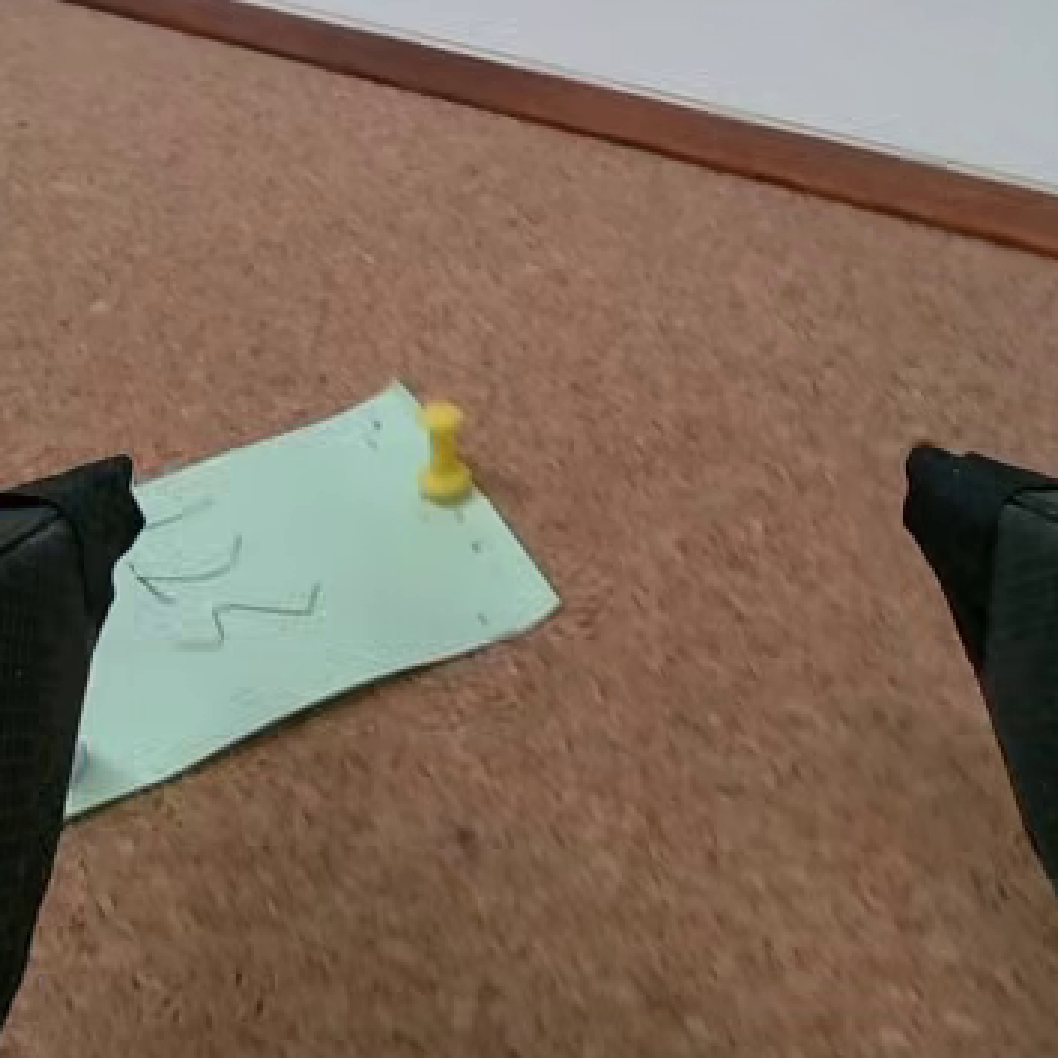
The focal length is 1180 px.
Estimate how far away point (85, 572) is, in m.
0.090
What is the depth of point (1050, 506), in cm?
8.4
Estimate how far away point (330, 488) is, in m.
0.175
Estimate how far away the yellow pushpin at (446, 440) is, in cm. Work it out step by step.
True size ~ 1.5 cm
Endpoints: (446, 401), (446, 503)
Size in pixels = 503 - 401 = 102 px
Distance from the camera = focal length * true size / size in pixels = 1180 * 1.5 / 102 = 17.4 cm
